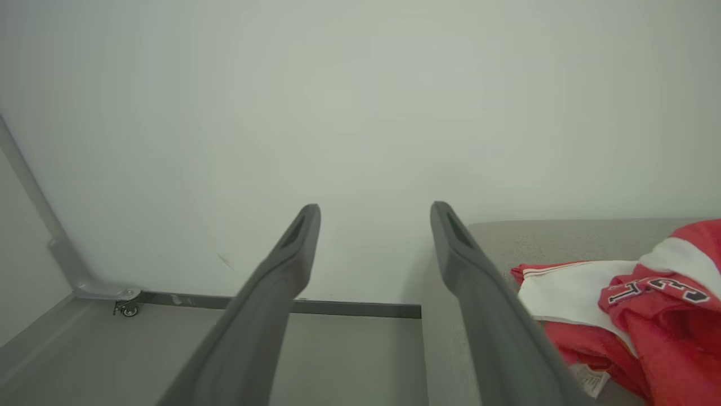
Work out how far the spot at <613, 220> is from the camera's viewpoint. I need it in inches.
18.0 inches

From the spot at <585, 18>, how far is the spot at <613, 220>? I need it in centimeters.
32.3 centimeters

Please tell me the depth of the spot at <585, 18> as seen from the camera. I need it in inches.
14.9 inches

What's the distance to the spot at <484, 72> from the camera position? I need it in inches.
17.0 inches

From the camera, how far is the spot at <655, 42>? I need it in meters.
0.376 meters

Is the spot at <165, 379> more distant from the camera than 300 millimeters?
yes

